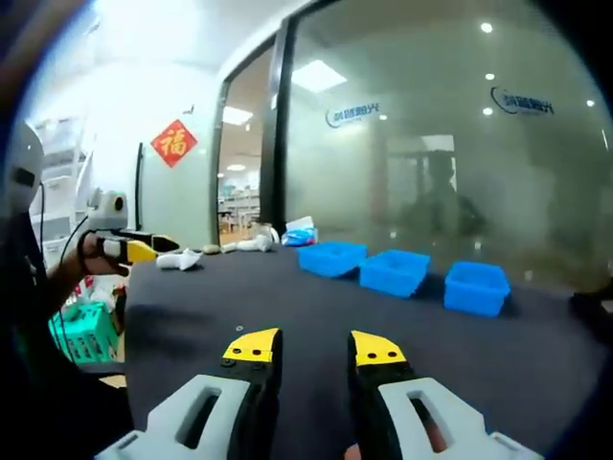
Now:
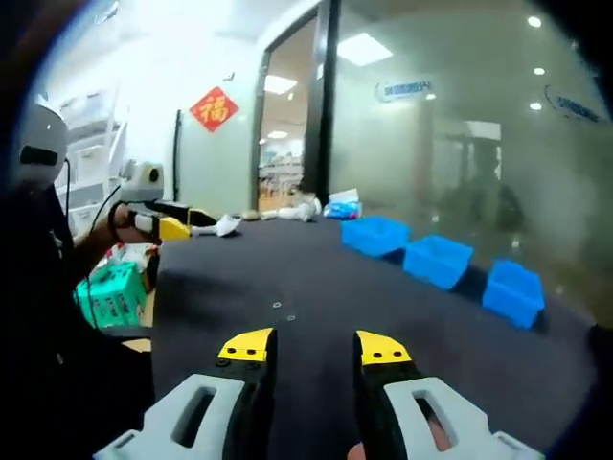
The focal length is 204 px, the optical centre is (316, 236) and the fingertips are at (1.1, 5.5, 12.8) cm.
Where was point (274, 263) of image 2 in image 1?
[236, 292]
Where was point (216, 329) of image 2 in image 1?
[189, 357]
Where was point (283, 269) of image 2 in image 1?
[245, 297]
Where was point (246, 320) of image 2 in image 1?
[215, 348]
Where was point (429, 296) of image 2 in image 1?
[389, 306]
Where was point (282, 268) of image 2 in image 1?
[243, 296]
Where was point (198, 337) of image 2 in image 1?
[173, 366]
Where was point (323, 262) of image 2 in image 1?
[282, 287]
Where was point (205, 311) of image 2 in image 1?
[176, 342]
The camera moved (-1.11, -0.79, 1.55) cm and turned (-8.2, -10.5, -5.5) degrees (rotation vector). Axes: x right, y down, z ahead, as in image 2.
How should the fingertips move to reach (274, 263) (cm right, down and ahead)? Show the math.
Match in image 1: (236, 292)
Lens distortion: small
Without the rotation = (236, 292) rotated by (8.2, 10.5, 5.5) degrees = (275, 254)
Shift in y = 254 - 263 = -9 px, too small to triangulate
Depth ≈ 37.6 cm
Right of the camera ≈ -7.9 cm
Down from the camera ≈ 5.1 cm
Offset = (right, down, depth) - fingertips = (-7.9, 5.1, 37.6) - (1.1, 5.5, 12.8) = (-9.0, -0.4, 24.8) cm
Between the fingers? no
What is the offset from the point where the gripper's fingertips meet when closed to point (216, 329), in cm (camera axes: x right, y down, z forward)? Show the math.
Match in image 1: (189, 357)
Lens distortion: too large to triangulate
Depth ≈ 19.4 cm
Right of the camera ≈ -11.3 cm
Down from the camera ≈ 10.6 cm
Offset = (right, down, depth) - fingertips = (-11.3, 10.6, 19.4) - (1.1, 5.5, 12.8) = (-12.4, 5.1, 6.6) cm
Between the fingers? no
